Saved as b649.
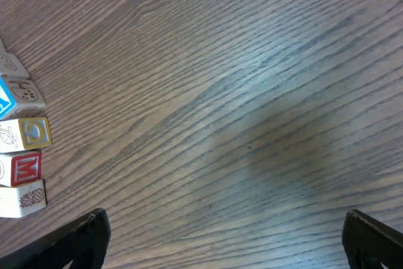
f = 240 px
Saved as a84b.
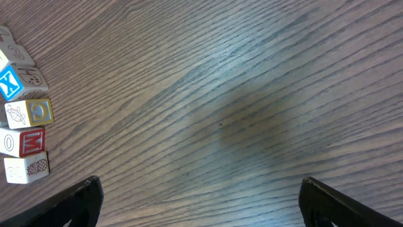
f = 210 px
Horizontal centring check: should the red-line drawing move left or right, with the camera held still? right
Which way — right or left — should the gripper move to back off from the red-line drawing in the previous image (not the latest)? right
